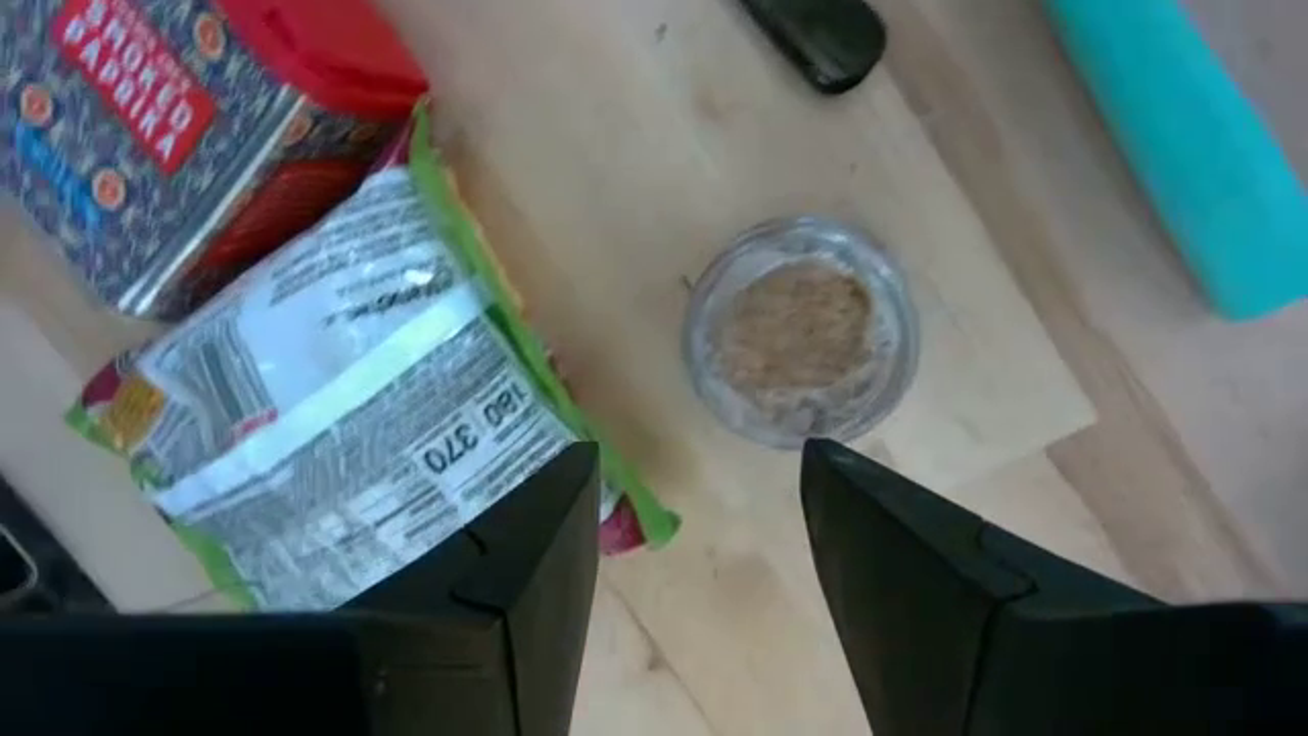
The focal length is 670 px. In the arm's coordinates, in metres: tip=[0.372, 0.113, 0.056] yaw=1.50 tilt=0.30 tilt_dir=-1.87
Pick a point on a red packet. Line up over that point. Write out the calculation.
Red packet: at (184, 103)
Where the gripper would land: (767, 368)
Gap right in the image: about -0.112 m
Gap up in the image: about 0.062 m
Image right, in the arm's axes = (cos(yaw), sin(yaw)) = (cos(1.50), sin(1.50)) = (0.071, 0.997)
Image up, in the arm's axes = (-sin(yaw), cos(yaw)) = (-0.997, 0.071)
Move = gap right * image right + gap up * image up = -0.112 * (0.071, 0.997) + 0.062 * (-0.997, 0.071) = (-0.070, -0.107) m
Target = tip + move = (0.372, 0.113) + (-0.070, -0.107) = (0.302, 0.006) m
Length of the move = sqrt((-0.070)^2 + (-0.107)^2) = 0.128 m
Lined up to begin with (within 0.02 m)? 0.128 >= 0.02, so no
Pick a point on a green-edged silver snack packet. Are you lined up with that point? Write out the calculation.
Green-edged silver snack packet: at (348, 389)
Where the gripper would land: (767, 368)
Gap right in the image: about -0.082 m
Gap up in the image: about 0.003 m
Image right, in the arm's axes = (cos(yaw), sin(yaw)) = (cos(1.50), sin(1.50)) = (0.071, 0.997)
Image up, in the arm's axes = (-sin(yaw), cos(yaw)) = (-0.997, 0.071)
Move = gap right * image right + gap up * image up = -0.082 * (0.071, 0.997) + 0.003 * (-0.997, 0.071) = (-0.009, -0.082) m
Target = tip + move = (0.372, 0.113) + (-0.009, -0.082) = (0.363, 0.031) m
Length of the move = sqrt((-0.009)^2 + (-0.082)^2) = 0.082 m
Lined up (within 0.02 m)? 0.082 >= 0.02, so no
